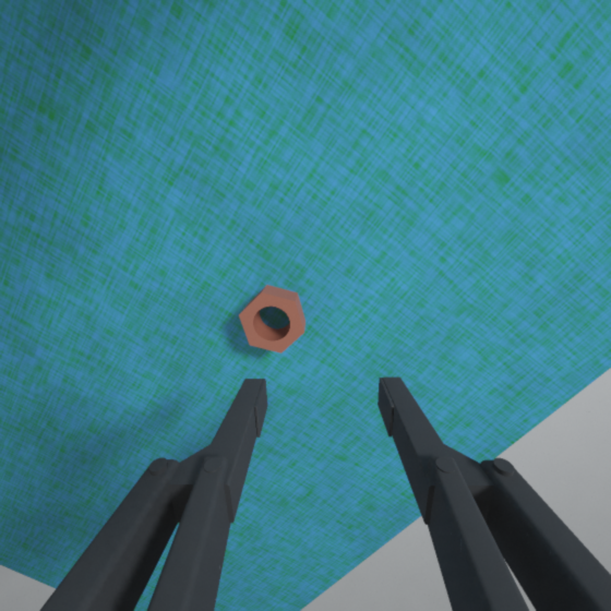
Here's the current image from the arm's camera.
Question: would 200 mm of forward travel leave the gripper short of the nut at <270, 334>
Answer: no

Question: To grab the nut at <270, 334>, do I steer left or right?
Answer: left

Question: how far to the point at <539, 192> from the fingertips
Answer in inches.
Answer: 7.0 in

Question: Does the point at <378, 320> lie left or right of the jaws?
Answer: right

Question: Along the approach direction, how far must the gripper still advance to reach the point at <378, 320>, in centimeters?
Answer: 8.2 cm

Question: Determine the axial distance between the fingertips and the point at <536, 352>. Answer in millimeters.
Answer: 81 mm

